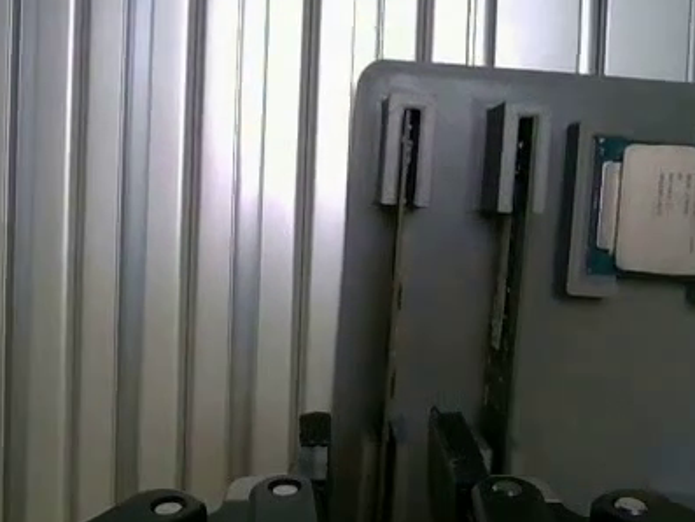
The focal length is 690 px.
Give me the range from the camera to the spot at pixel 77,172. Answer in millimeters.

238 mm

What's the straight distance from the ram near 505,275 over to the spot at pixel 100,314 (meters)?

0.140 m

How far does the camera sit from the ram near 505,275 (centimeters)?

22.5 cm

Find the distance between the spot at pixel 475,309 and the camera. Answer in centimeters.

24.0 cm

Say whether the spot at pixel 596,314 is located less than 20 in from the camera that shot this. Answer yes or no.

yes

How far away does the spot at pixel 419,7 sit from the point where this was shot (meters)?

0.239 m

